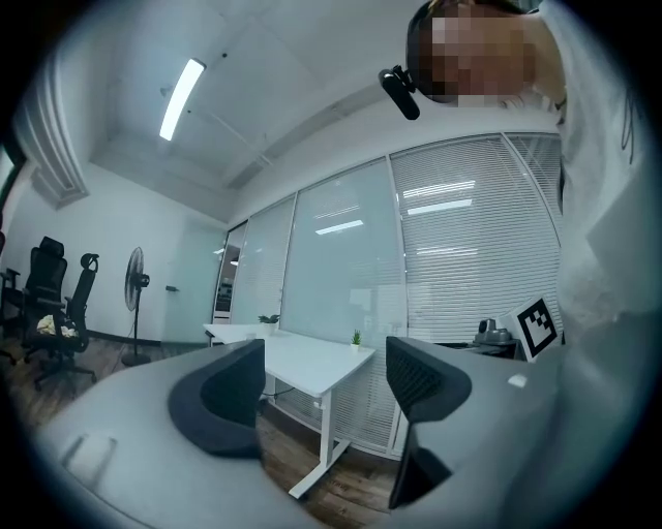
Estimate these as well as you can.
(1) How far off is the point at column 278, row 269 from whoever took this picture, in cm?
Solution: 156.3 cm
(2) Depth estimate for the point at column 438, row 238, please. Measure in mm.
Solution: 854 mm
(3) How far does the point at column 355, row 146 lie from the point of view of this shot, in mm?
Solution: 1437 mm
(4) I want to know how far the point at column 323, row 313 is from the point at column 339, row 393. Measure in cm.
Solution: 58.5 cm
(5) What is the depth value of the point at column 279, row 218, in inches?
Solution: 71.4 in
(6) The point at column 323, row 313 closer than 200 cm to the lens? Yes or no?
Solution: Yes
